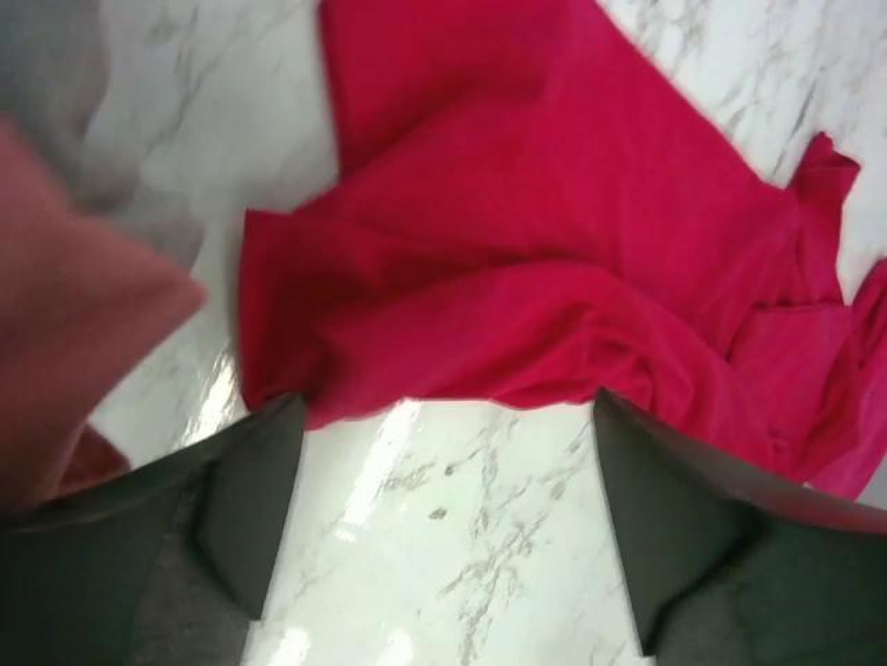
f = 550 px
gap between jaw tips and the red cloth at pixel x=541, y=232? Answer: 149 mm.
